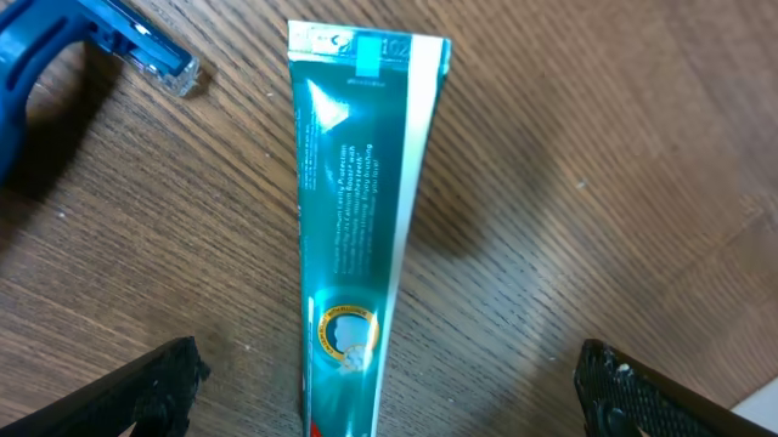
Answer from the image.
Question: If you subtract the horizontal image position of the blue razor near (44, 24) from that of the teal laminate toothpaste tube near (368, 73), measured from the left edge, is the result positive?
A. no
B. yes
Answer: B

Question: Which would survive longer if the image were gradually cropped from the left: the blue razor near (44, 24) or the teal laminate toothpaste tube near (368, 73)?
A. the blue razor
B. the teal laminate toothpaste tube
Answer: B

